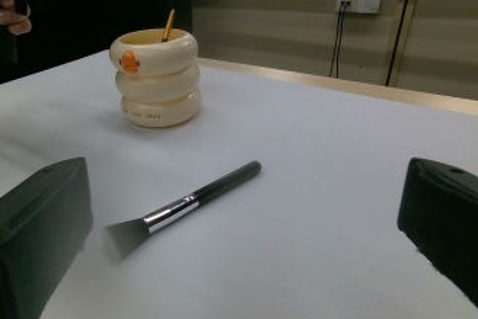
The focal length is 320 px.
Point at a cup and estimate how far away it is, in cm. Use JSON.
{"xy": [156, 82], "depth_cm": 34.8}
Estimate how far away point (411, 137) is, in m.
0.329
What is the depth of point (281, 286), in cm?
19.6
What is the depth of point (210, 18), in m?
1.744
